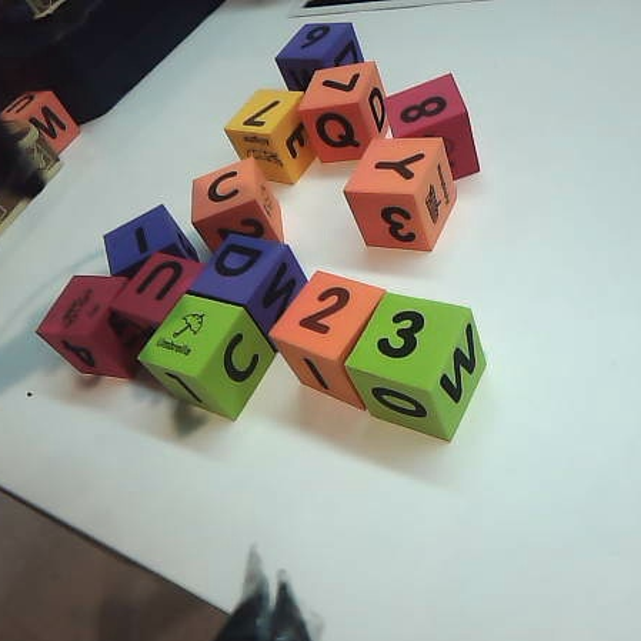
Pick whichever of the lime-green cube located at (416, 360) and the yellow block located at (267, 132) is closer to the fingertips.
The lime-green cube

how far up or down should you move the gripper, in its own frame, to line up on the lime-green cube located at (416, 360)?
0.090 m down

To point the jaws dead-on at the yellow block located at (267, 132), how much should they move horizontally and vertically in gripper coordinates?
0.047 m left; 0.039 m down

